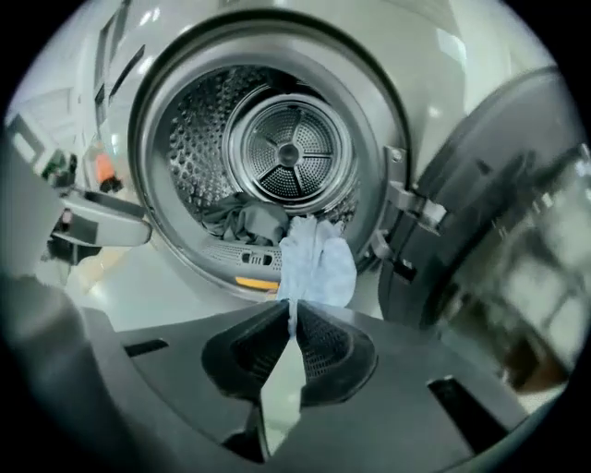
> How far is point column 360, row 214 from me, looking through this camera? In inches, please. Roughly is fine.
7 inches
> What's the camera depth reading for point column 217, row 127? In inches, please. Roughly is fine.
17 inches
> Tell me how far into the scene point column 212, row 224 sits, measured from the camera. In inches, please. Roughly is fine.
16 inches
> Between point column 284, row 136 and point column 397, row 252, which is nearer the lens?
Point column 397, row 252
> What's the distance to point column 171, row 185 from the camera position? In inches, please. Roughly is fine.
10 inches
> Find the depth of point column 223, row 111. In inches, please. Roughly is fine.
15 inches
